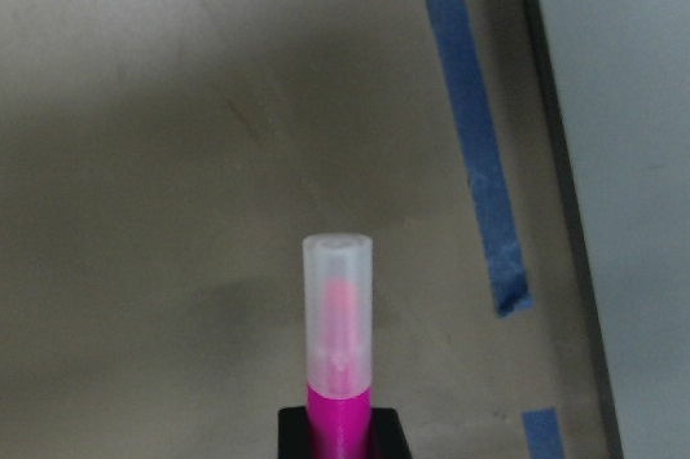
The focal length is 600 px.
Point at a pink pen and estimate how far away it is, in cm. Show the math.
Position in the image: (337, 259)
Endpoints: (308, 385), (369, 385)
Apparent span = 369 - 308 = 61 px
True span: about 1.5 cm
Distance from the camera = focal length * true span / apparent span = 600 * 1.5 / 61 = 14.8 cm
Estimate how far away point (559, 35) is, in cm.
15.4
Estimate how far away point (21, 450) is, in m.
0.19
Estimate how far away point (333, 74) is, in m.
0.17
